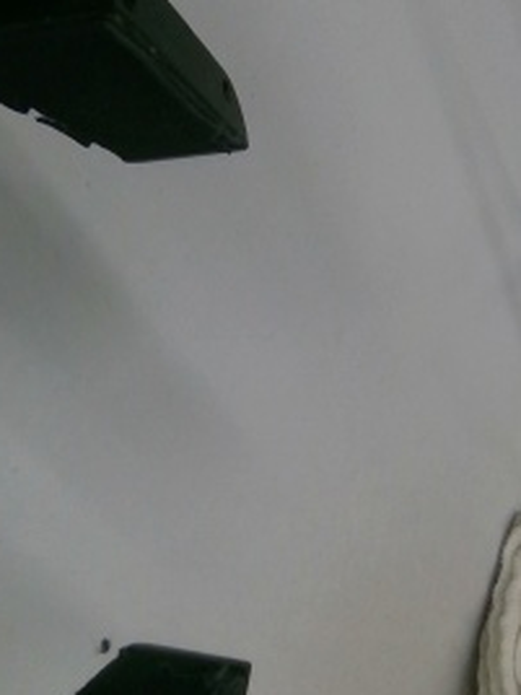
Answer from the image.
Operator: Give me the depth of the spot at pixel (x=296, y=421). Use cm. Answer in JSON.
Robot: {"estimate_cm": 19.0}
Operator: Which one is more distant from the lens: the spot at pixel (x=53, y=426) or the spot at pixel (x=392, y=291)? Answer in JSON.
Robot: {"estimate": "spot at pixel (x=392, y=291)"}
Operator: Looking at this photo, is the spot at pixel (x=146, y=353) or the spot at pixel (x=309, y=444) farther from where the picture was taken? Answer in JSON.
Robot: {"estimate": "spot at pixel (x=309, y=444)"}
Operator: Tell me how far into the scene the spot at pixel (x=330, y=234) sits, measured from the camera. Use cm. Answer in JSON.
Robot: {"estimate_cm": 18.9}
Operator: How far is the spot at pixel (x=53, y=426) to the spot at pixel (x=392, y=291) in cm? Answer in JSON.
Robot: {"estimate_cm": 12.9}
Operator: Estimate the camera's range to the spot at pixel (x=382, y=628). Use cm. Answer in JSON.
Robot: {"estimate_cm": 23.2}
